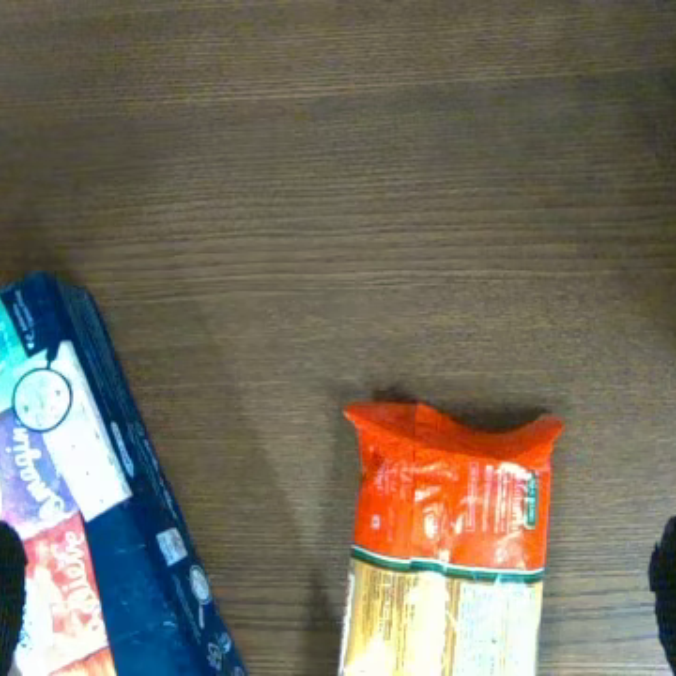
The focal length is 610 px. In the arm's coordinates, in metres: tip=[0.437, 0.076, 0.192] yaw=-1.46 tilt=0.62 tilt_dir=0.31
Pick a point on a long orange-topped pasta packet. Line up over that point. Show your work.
Long orange-topped pasta packet: at (449, 553)
Spot straight below the gripper: (406, 476)
Offset right in the picture ≈ 0.018 m
Offset up in the picture ≈ -0.031 m
Picture right, in the arm's axes = (cos(yaw), sin(yaw)) = (cos(-1.46), sin(-1.46)) = (0.111, -0.994)
Picture up, in the arm's axes = (-sin(yaw), cos(yaw)) = (0.994, 0.111)
Move = offset right × picture right + offset up × picture up = 0.018 × (0.111, -0.994) + (-0.031) × (0.994, 0.111) = (-0.029, -0.021) m
New position = tip + move = (0.437, 0.076) + (-0.029, -0.021) = (0.408, 0.055) m
Distance to move = √((-0.029)² + (-0.021)²) = 0.036 m
Lined up to begin with (within 0.02 m)? 0.036 ≥ 0.02, so no
